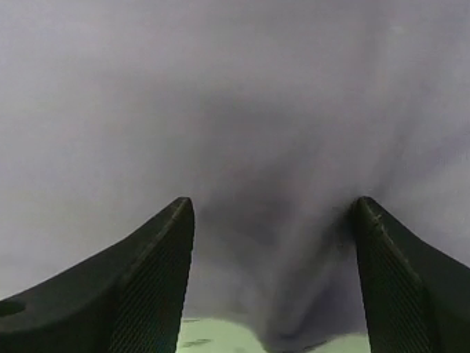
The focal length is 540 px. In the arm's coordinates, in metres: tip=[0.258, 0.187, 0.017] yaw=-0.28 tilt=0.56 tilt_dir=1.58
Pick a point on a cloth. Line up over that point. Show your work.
Cloth: at (272, 14)
Where the gripper would land: (276, 201)
Error right in the image: about 0.000 m
Error up in the image: about 0.052 m
Image right, in the arm's axes = (cos(yaw), sin(yaw)) = (cos(-0.28), sin(-0.28)) = (0.961, -0.276)
Image up, in the arm's axes = (-sin(yaw), cos(yaw)) = (0.276, 0.961)
Move = error right * image right + error up * image up = 0.000 * (0.961, -0.276) + 0.052 * (0.276, 0.961) = (0.014, 0.050) m
New position = tip + move = (0.258, 0.187) + (0.014, 0.050) = (0.272, 0.237) m
Distance to move = sqrt(0.014^2 + 0.050^2) = 0.052 m
Lined up already (within 0.02 m)? 0.052 >= 0.02, so no
